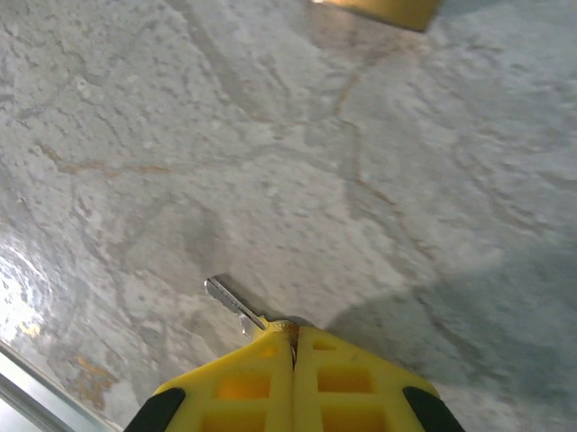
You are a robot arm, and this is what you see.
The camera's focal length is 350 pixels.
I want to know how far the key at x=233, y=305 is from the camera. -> 0.101 m
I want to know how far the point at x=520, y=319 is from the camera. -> 0.082 m
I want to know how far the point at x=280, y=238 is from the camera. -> 0.094 m
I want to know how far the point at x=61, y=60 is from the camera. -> 0.102 m
